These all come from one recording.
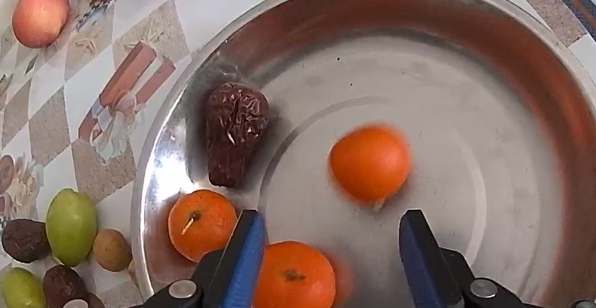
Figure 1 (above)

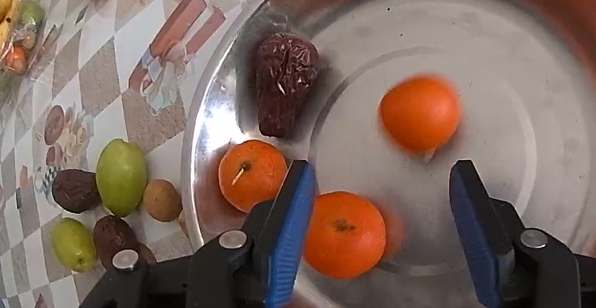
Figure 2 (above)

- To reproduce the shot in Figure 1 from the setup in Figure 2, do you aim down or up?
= up
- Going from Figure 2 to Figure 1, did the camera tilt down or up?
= up
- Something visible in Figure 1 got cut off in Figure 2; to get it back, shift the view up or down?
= up
